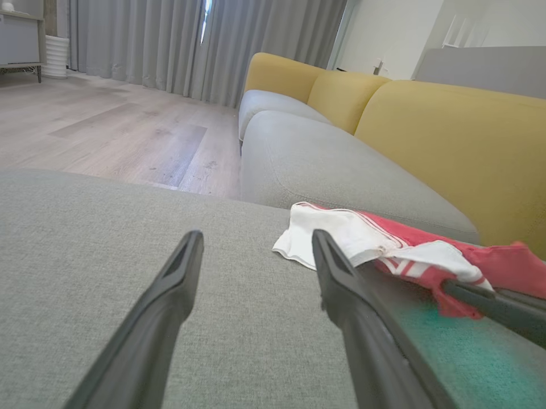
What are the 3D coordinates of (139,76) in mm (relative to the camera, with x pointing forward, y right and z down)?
(3204, -1565, -1510)

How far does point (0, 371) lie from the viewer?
0.416 ft

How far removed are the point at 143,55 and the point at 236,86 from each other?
3.625 feet

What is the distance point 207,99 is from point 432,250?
356.7 cm

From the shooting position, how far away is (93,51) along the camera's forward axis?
301.9 centimetres

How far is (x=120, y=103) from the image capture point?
2249 millimetres

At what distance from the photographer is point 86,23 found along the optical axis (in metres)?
2.895

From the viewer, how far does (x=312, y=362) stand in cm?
18.6

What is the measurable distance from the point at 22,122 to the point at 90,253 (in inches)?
67.44

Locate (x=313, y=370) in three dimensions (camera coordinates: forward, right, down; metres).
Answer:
(0.181, 0.027, 0.111)

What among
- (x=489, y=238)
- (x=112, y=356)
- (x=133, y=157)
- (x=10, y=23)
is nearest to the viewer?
(x=112, y=356)

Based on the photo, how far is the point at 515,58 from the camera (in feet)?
3.757

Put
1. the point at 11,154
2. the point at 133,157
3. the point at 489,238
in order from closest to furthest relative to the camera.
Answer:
the point at 489,238 → the point at 11,154 → the point at 133,157

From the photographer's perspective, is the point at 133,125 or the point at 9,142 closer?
the point at 9,142

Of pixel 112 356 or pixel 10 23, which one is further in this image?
pixel 10 23

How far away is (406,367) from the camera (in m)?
0.063

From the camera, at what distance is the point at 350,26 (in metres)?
2.926

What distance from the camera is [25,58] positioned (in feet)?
6.461

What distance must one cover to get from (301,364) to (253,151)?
0.867 meters

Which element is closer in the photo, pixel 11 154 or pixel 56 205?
pixel 56 205

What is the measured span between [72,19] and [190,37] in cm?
127.1

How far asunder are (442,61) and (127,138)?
180.1 cm

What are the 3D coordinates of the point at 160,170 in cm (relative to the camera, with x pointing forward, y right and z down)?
(132.4, -54.8, -16.7)
